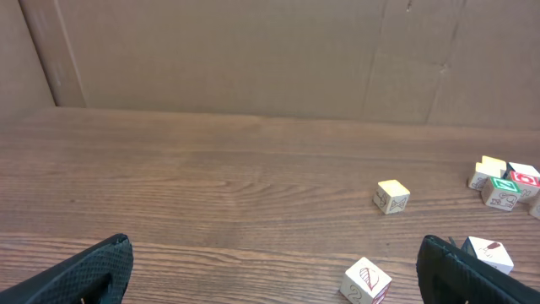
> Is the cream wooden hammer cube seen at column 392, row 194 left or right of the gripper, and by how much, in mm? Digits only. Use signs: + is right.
152
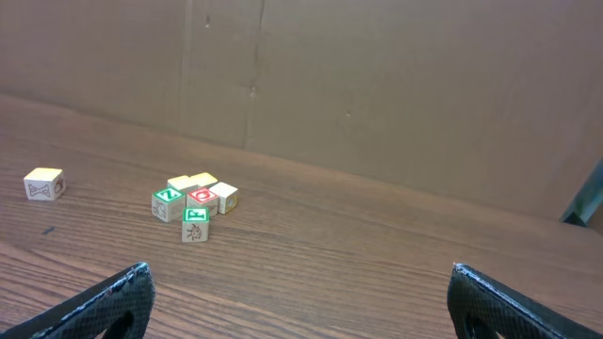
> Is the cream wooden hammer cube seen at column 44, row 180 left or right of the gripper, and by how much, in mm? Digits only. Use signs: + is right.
-316
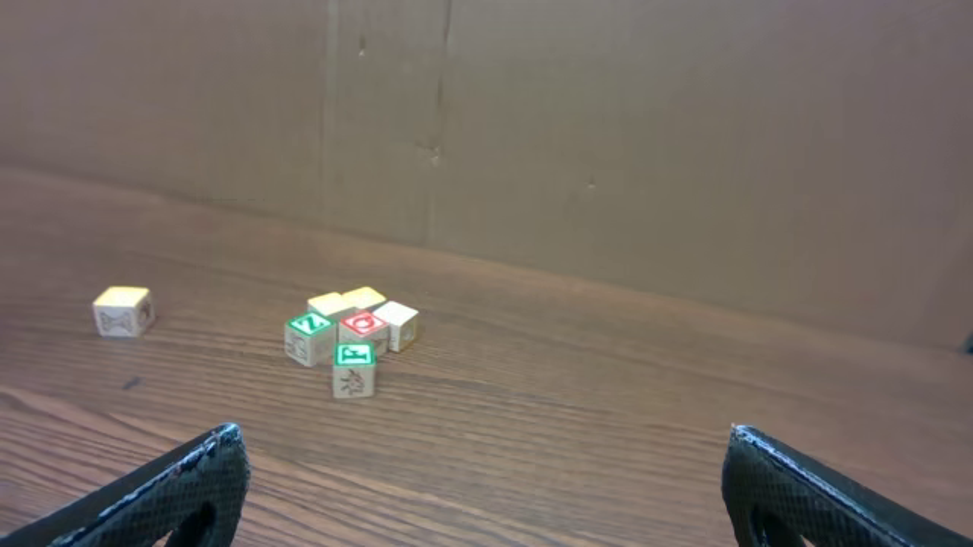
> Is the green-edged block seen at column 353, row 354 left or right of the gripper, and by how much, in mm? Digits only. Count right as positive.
-99
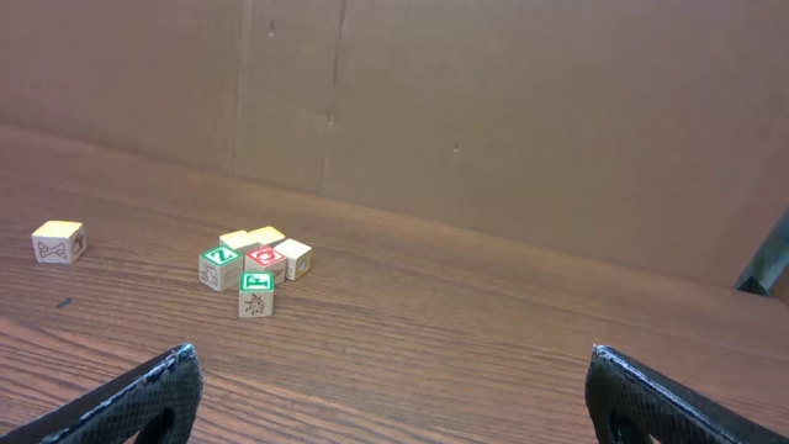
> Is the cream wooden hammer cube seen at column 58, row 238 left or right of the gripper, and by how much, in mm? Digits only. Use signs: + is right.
-317
